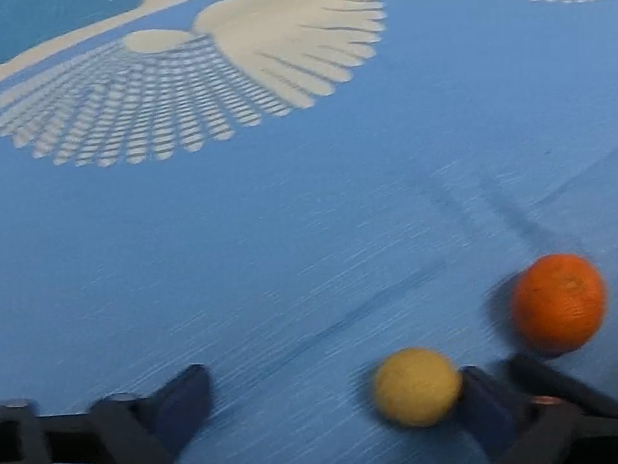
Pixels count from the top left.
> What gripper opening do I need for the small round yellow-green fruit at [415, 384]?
Probably around 2.6 cm.
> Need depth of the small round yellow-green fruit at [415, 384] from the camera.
Roughly 13.8 cm.
